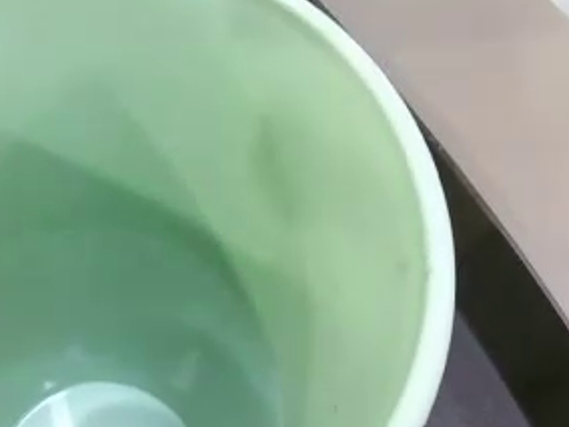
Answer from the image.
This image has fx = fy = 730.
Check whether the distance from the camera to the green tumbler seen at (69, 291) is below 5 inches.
no

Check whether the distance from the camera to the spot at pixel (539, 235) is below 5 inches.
no

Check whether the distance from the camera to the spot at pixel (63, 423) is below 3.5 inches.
no

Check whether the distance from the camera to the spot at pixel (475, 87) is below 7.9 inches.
no

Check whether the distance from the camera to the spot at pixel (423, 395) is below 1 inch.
no

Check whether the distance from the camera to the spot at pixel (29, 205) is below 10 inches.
yes

